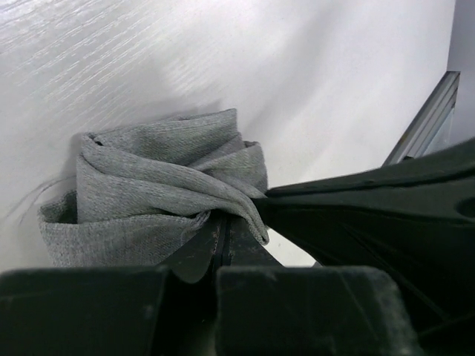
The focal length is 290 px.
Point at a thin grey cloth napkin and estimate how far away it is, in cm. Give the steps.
Pixel: (152, 179)
Endpoints: (39, 214), (265, 171)
Span in the image = √((265 − 39)² + (214 − 171)²) = 230 px
True span ≈ 9.7 cm
Depth = focal length × true span / span in the image = 290 × 9.7 / 230 = 12.2 cm
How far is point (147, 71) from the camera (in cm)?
12.4
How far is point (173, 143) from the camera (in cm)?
13.1
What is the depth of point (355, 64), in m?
0.247
